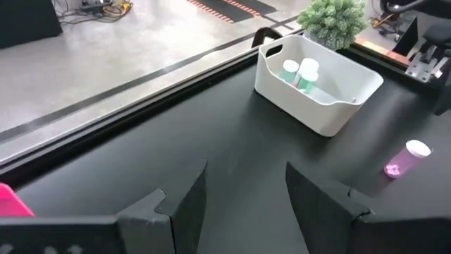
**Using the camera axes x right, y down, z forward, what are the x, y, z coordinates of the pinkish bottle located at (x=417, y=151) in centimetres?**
[25.8, 3.0, 30.6]

